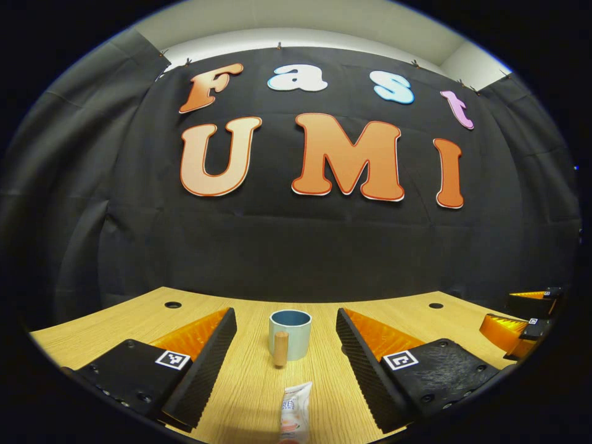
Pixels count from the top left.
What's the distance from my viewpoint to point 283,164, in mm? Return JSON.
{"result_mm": 691}
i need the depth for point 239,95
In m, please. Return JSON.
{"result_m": 0.684}
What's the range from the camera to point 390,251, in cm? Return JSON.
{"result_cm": 66.9}
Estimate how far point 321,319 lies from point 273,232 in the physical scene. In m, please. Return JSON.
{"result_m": 0.373}
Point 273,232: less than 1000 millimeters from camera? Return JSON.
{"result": true}
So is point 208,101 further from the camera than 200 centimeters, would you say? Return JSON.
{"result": false}
